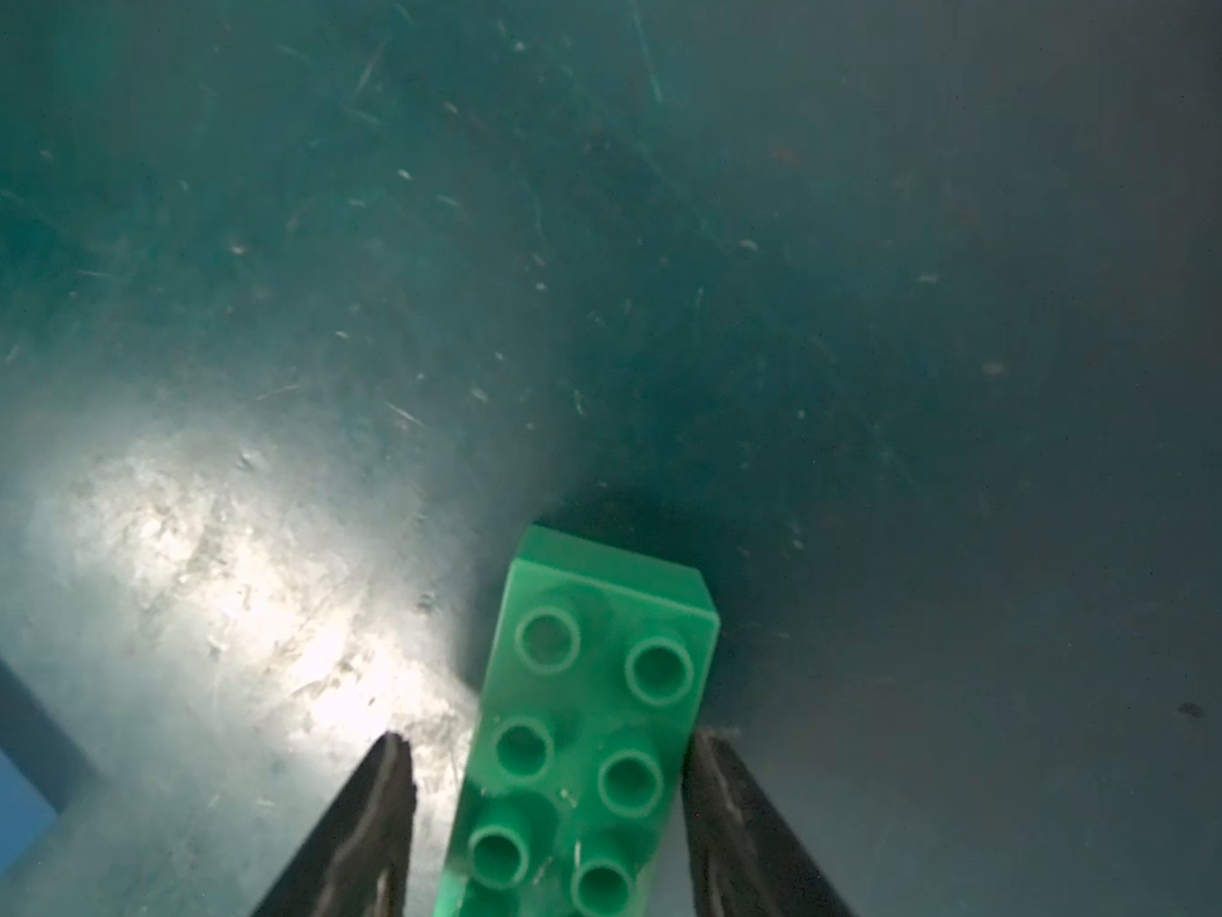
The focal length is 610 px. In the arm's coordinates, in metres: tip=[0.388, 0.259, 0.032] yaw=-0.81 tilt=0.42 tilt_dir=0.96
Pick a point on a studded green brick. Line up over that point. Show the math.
Studded green brick: pixel (609, 645)
Where the gripper would land: (526, 776)
Offset right in the image: about 0.011 m
Offset up in the image: about 0.022 m
Image right, in the arm's axes = (cos(yaw), sin(yaw)) = (cos(-0.81), sin(-0.81)) = (0.689, -0.724)
Image up, in the arm's axes = (-sin(yaw), cos(yaw)) = (0.724, 0.689)
Move = offset right * image right + offset up * image up = 0.011 * (0.689, -0.724) + 0.022 * (0.724, 0.689) = (0.024, 0.007) m
Target = tip + move = (0.388, 0.259) + (0.024, 0.007) = (0.412, 0.266) m
Distance to move = sqrt(0.024^2 + 0.007^2) = 0.025 m
Already lined up (within 0.02 m)? 0.025 >= 0.02, so no
